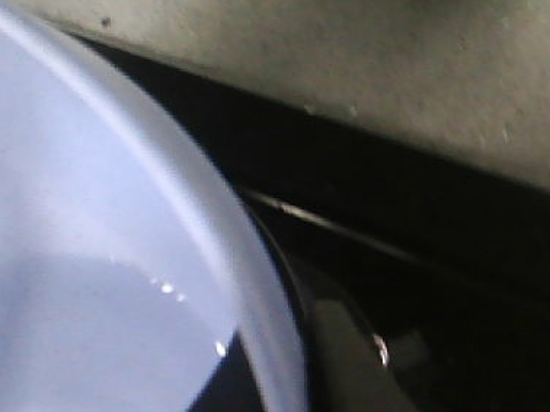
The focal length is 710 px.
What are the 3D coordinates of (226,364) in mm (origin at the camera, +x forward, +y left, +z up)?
(94, 6, -21)

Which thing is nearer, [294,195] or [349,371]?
[349,371]

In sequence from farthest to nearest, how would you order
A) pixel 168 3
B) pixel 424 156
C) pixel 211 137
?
pixel 168 3
pixel 211 137
pixel 424 156

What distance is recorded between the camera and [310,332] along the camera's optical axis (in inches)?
4.08

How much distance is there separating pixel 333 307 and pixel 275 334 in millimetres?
16

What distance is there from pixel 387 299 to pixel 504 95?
12.2 cm

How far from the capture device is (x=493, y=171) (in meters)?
0.34

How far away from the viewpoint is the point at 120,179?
156 millimetres

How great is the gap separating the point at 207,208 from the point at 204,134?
0.975 ft

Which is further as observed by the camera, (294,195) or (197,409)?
(294,195)

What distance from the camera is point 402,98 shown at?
14.73 inches

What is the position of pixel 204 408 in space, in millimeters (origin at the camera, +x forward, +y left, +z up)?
(84, 8, -23)

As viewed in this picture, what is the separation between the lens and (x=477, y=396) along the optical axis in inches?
12.14

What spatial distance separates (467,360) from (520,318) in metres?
0.03

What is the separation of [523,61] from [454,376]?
164 mm

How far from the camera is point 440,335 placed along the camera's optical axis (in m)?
0.32

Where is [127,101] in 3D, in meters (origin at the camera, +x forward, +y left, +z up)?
(0.117, 0.024, 0.017)

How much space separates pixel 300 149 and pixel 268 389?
292mm

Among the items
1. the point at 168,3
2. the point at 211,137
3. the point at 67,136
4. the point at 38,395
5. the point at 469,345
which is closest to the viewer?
the point at 67,136

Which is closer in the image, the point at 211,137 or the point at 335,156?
the point at 335,156

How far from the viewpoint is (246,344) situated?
98 mm

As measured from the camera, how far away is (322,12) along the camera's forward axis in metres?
0.41

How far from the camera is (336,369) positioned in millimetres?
92
